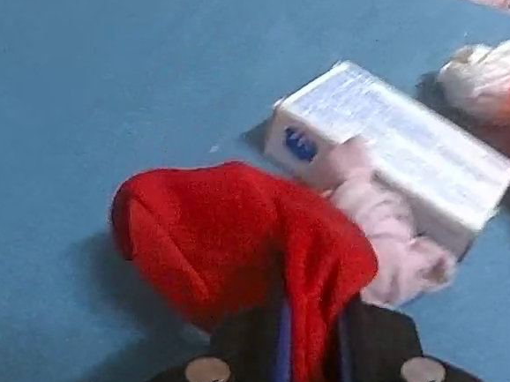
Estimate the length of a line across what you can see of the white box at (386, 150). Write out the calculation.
Real size ≈ 10.5 cm
Opposite edges: (284, 98), (498, 207)
Size in pixels = √((498 − 284)² + (207 − 98)²) = 240 px
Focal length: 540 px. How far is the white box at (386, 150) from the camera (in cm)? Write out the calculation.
Distance from the camera = focal length × real size ÷ size in pixels = 540 × 10.5 ÷ 240 = 23.6 cm
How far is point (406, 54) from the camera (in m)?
0.356
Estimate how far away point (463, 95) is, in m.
0.298
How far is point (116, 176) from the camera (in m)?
0.229
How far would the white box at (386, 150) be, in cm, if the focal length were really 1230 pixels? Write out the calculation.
Distance from the camera = focal length × real size ÷ size in pixels = 1230 × 10.5 ÷ 240 = 53.8 cm
